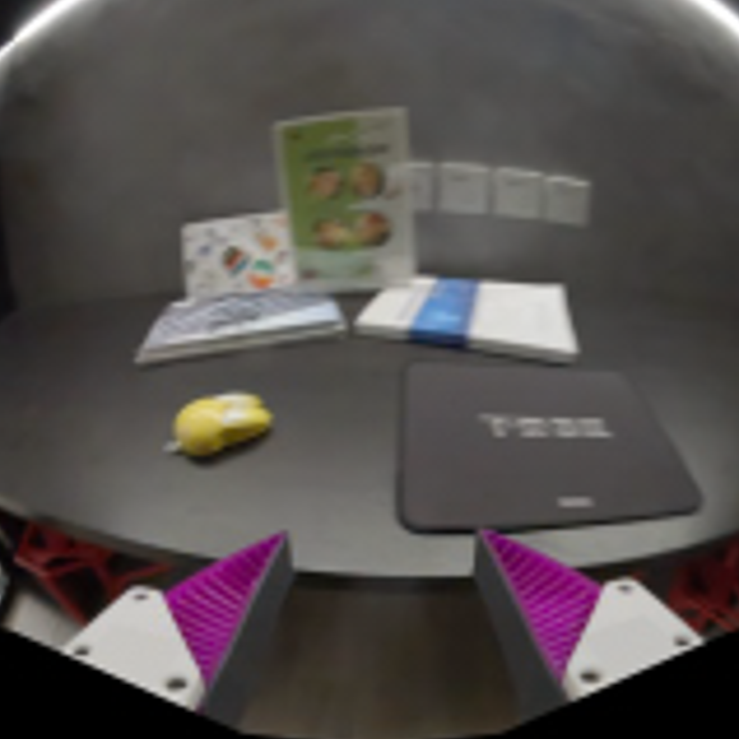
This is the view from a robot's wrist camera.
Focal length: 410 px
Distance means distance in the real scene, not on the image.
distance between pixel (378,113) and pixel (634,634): 682 millimetres.
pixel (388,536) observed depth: 277 millimetres.
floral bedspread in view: Nope.
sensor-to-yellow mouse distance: 348 millimetres.
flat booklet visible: Yep.
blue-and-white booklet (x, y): (467,313)
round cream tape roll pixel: Not in the image.
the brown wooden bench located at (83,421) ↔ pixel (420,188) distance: Can't see any brown wooden bench.
